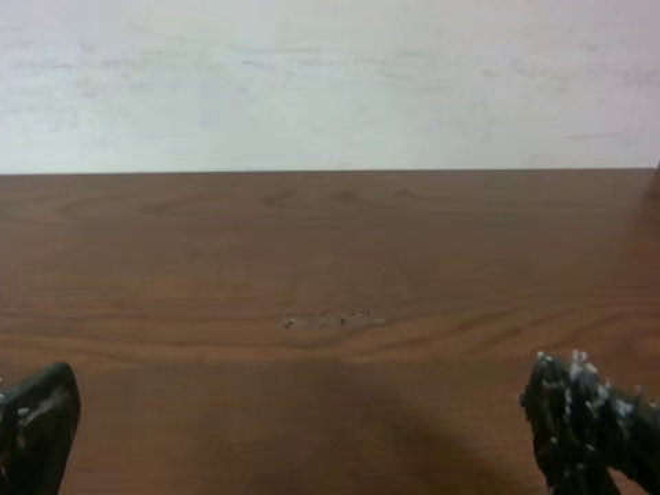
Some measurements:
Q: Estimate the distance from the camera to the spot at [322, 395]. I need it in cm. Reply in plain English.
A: The camera sees the spot at [322, 395] at a depth of 29.9 centimetres.
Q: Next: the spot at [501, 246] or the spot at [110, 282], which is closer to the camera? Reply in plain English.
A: Out of the spot at [501, 246] and the spot at [110, 282], closest to the camera is the spot at [110, 282].
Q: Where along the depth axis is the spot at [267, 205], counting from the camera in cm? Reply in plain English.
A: The picture puts the spot at [267, 205] at a depth of 52.0 centimetres.
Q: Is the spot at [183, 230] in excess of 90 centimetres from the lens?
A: nope
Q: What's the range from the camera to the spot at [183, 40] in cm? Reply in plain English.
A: The range from the camera to the spot at [183, 40] is 50.7 centimetres.
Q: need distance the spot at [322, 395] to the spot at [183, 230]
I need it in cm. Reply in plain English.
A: The distance from the spot at [322, 395] to the spot at [183, 230] is 25.4 centimetres.
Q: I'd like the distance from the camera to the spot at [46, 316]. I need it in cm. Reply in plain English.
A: The spot at [46, 316] is at a depth of 34.1 centimetres.
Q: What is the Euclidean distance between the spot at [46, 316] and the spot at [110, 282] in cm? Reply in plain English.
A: From the spot at [46, 316] to the spot at [110, 282] it is 5.9 centimetres.
